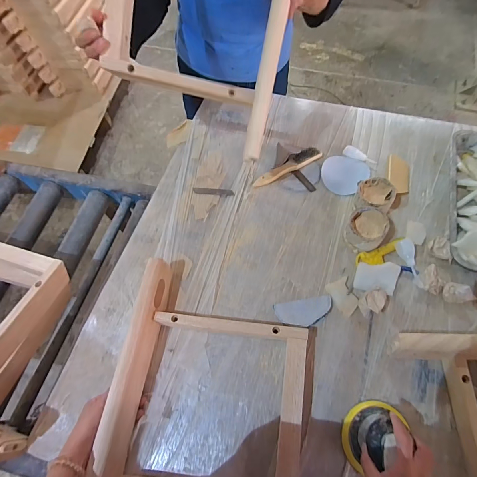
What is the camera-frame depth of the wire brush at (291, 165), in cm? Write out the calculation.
Edge pixels: (252, 184), (319, 150)
Actual size parallel to the image plane ~ 19.1 cm
Apparent size = sqrt((319 - 252)**2 + (184 - 150)**2) = 75 px
Focal length ~ 300 px
Depth = focal length * actual size / apparent size = 300 * 19.1 / 75 = 76.4 cm
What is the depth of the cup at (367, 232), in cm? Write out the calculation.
Edge pixels: (345, 230), (389, 230)
Actual size parallel to the image plane ~ 9.7 cm
Apparent size = 389 - 345 = 44 px
Depth = focal length * actual size / apparent size = 300 * 9.7 / 44 = 66.1 cm
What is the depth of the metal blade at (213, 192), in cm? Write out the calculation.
Edge pixels: (192, 190), (234, 193)
Actual size parallel to the image plane ~ 10.4 cm
Apparent size = sqrt((234 - 192)**2 + (193 - 190)**2) = 42 px
Depth = focal length * actual size / apparent size = 300 * 10.4 / 42 = 74.3 cm
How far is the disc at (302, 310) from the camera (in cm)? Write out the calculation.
Edge pixels: (274, 314), (331, 305)
Actual size parallel to the image plane ~ 11.8 cm
Apparent size = sqrt((331 - 274)**2 + (314 - 305)**2) = 58 px
Depth = focal length * actual size / apparent size = 300 * 11.8 / 58 = 61.0 cm
